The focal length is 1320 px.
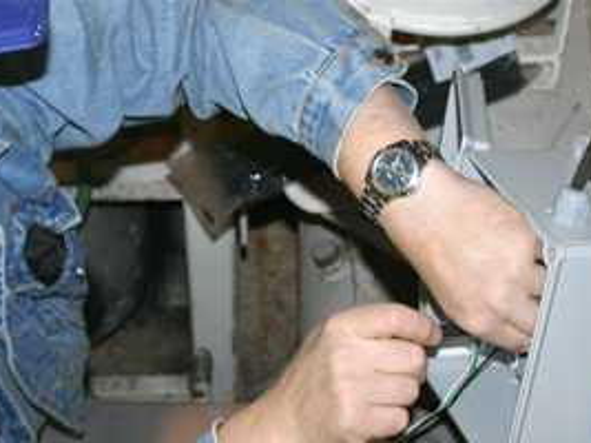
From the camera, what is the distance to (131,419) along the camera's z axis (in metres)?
1.64

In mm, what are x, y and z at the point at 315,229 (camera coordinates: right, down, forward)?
(26, 10, 1760)

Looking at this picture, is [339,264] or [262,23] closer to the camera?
[262,23]

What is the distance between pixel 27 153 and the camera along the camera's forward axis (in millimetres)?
1394

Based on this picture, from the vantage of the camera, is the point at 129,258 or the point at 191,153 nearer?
the point at 191,153

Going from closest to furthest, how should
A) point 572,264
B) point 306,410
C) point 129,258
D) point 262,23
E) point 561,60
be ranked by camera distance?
point 572,264
point 306,410
point 262,23
point 561,60
point 129,258

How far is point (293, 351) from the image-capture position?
2.07m

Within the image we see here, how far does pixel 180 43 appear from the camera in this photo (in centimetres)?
130

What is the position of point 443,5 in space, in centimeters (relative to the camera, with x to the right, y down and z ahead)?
(15, -22, 135)

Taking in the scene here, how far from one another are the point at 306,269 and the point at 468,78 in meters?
0.73

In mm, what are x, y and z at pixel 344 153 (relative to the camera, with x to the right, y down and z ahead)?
(42, -59, 1158)

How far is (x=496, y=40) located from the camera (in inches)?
56.5

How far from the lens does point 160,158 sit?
170cm

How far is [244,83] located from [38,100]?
0.25 meters

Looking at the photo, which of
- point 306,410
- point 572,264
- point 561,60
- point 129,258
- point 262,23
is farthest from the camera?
point 129,258

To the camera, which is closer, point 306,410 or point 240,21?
point 306,410

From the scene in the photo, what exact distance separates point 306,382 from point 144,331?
49.2 inches

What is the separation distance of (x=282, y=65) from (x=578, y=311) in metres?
0.45

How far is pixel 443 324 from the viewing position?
1119 mm

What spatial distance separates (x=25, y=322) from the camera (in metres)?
1.50

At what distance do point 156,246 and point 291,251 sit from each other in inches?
10.6

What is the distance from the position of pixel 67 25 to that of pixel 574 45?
0.62 m

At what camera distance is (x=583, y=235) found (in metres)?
0.85
